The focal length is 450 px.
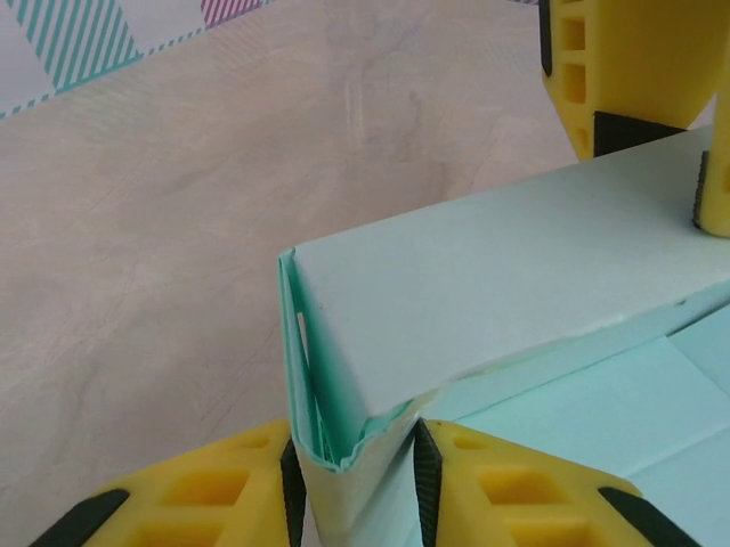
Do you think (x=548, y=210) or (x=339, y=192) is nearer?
(x=548, y=210)

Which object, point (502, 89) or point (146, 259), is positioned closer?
point (146, 259)

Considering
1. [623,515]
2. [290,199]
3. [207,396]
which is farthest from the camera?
[290,199]

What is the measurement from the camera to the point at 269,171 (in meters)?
0.278

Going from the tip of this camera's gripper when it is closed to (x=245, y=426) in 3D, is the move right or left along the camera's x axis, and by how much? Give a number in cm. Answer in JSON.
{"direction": "left", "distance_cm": 4.3}

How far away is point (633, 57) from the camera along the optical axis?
106 mm

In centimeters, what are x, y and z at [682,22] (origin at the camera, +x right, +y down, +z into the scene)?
(7.6, -5.9, 10.3)

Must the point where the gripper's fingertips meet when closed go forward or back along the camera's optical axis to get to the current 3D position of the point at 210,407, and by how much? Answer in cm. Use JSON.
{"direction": "forward", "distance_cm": 8.0}

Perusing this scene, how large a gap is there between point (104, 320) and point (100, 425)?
0.053m

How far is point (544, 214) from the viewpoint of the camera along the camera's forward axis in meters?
0.092

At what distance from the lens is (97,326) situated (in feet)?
0.659

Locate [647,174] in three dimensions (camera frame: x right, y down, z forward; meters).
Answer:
(0.064, -0.022, 0.099)

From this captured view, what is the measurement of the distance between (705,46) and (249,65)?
1.169 feet

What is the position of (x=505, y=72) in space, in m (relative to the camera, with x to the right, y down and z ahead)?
(0.120, -0.166, 0.363)

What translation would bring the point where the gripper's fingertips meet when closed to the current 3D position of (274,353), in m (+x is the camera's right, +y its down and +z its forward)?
(-0.036, -0.002, 0.096)

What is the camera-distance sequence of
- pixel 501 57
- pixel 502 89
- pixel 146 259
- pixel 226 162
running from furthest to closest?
pixel 501 57, pixel 502 89, pixel 226 162, pixel 146 259

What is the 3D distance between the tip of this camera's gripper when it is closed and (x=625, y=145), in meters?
0.099

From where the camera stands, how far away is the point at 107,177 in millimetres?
280

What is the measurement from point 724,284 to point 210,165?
269 millimetres

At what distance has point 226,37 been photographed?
1.429ft

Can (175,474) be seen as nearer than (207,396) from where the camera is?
Yes

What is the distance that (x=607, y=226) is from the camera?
0.089 meters

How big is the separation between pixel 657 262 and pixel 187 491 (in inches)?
3.58

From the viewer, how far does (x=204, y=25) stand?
19.03 inches

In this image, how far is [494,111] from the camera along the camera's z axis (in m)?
0.321

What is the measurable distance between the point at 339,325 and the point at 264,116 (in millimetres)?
287

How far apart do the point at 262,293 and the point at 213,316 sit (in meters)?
0.024
